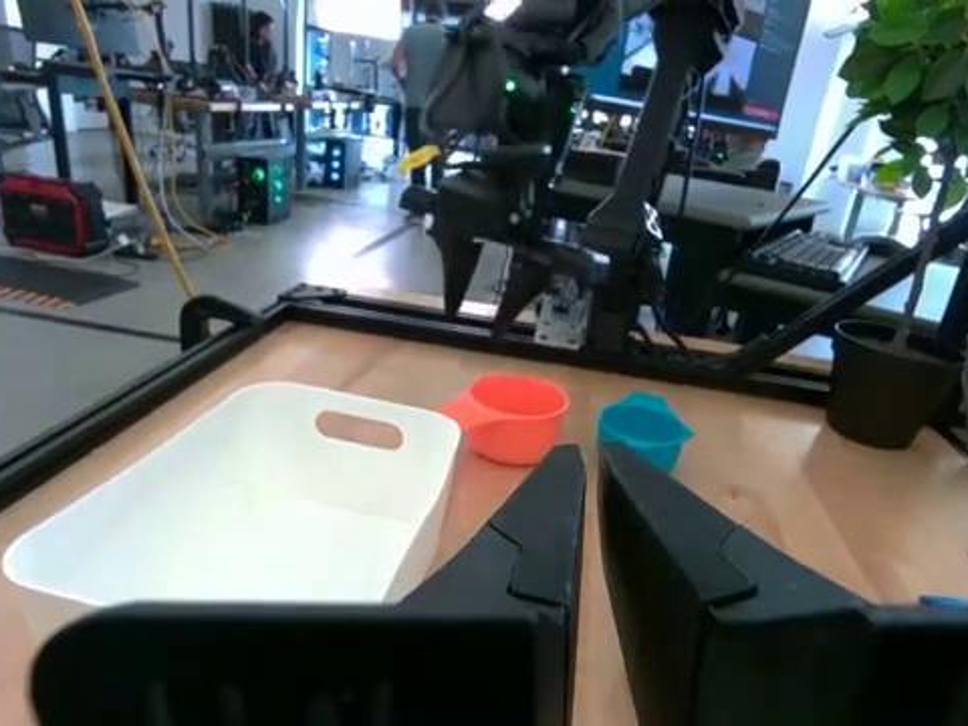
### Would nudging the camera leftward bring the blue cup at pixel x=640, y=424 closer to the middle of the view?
no

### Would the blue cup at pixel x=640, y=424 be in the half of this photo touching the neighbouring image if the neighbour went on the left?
no

